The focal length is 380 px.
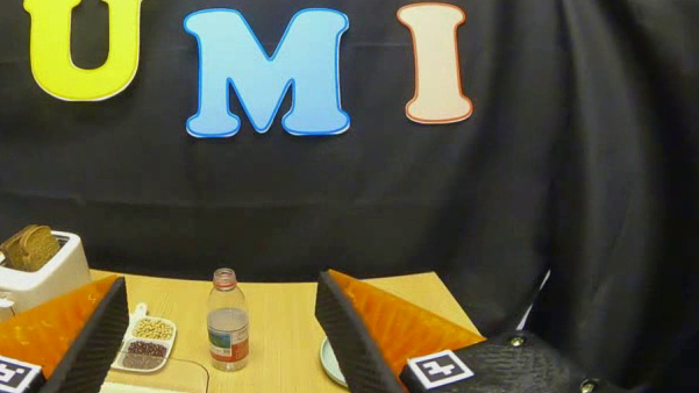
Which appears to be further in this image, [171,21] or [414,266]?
[414,266]

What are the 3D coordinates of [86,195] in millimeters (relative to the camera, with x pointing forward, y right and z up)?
(670, -557, -22)

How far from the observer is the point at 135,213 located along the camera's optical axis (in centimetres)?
71.4

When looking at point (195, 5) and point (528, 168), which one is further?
point (528, 168)

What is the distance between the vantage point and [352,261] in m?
0.88

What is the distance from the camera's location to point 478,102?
857 mm

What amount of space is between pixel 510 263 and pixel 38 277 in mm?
1057

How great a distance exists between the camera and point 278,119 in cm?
74.3

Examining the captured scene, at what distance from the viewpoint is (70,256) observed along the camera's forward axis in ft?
1.62

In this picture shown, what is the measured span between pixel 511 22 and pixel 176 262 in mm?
1060

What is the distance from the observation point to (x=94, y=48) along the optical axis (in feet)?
1.93

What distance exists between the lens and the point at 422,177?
2.836 feet

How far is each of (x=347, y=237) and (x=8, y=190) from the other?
2.647 ft

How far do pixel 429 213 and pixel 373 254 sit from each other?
0.550 feet

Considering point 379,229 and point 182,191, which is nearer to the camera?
point 182,191

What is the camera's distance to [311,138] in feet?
2.54

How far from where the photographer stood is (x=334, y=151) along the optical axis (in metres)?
0.80

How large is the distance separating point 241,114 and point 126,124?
0.25 meters

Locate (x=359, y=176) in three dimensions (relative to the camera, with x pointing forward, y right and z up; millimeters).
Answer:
(825, 23, 49)

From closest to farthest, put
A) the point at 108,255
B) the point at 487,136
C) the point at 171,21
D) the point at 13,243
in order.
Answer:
1. the point at 13,243
2. the point at 171,21
3. the point at 108,255
4. the point at 487,136

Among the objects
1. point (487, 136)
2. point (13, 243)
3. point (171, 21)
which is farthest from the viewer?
point (487, 136)

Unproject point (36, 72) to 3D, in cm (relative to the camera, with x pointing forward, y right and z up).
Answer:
(55.1, -65.7, 28.2)

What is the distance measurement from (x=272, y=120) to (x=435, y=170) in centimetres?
39.9
